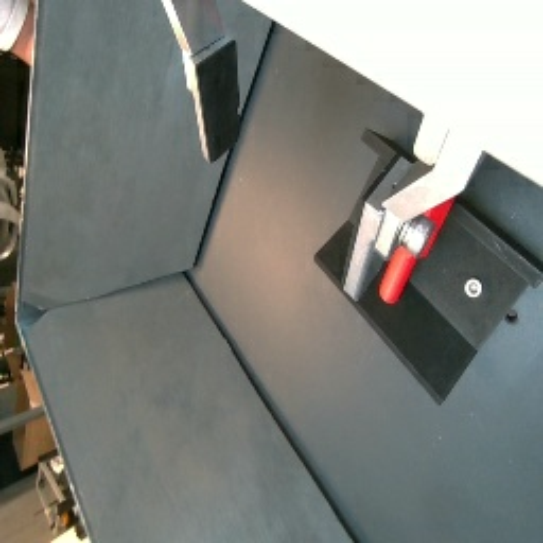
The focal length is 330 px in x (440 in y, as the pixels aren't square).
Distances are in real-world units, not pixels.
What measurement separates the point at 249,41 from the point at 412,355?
0.844ft

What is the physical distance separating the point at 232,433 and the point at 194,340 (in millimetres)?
96

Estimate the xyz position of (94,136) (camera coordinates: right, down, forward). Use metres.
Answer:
(-0.186, -0.110, 0.356)

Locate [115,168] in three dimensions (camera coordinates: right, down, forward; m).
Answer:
(-0.169, -0.087, 0.370)

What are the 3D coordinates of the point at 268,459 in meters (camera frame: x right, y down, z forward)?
(0.003, 0.145, 0.338)

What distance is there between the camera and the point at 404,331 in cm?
23.6

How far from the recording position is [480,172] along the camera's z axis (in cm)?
22.3

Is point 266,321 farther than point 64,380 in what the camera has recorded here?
No

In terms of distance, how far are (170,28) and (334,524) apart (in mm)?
387

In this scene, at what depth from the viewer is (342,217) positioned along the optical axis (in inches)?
11.44

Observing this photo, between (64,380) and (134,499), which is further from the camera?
(64,380)

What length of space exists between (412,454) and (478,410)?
6.0cm

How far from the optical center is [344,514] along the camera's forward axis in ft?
1.028

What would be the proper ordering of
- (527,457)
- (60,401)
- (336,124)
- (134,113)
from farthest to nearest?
(60,401)
(134,113)
(336,124)
(527,457)

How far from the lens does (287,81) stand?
0.314 m

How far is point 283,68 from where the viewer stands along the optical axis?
316 mm

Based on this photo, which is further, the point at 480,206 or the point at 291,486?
the point at 291,486

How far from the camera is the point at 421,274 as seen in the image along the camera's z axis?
0.808 feet

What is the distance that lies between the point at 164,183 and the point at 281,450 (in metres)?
0.253

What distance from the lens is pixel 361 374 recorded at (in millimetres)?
291

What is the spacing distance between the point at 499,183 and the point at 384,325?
102 millimetres

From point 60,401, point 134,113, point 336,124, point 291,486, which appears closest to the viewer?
point 336,124

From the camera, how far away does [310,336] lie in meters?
0.322
